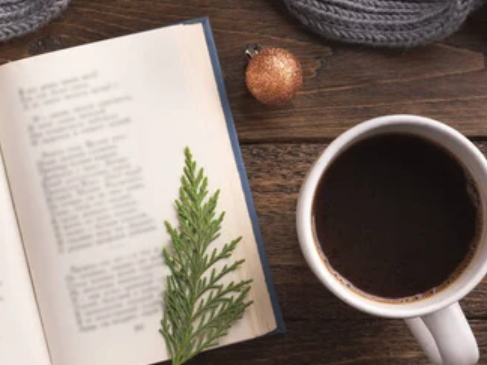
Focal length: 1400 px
Prompt: What's the distance to the book page located at (116,190) from the camera position, in inches? Return JSON.
Response: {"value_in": 27.2}

Prompt: How much is the distance from the open book located at (3,223) to the green thuja sprig located at (197,274), in inches? Return JSON.
Response: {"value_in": 3.9}

Prompt: How far is the green thuja sprig from where the picture was taken, in inches? Return JSON.
Response: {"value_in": 27.0}

Prompt: distance from the book page located at (116,190) to pixel (41,143), in inches? Return JSON.
Response: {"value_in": 1.7}

Prompt: Estimate the real-world distance between pixel (51,116) and the white ceramic mug located at (435,307). (in inches) Return JSON.
Response: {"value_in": 8.1}

Prompt: please estimate depth for pixel (87,98)
(in inches) Return JSON.
Response: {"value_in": 27.2}

Prompt: Would pixel (51,116) be more than 40 inches from the camera in this shot? Return JSON.
Response: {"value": false}

Prompt: Give me the depth of the white ceramic mug. (in inches) Return JSON.
Response: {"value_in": 24.9}

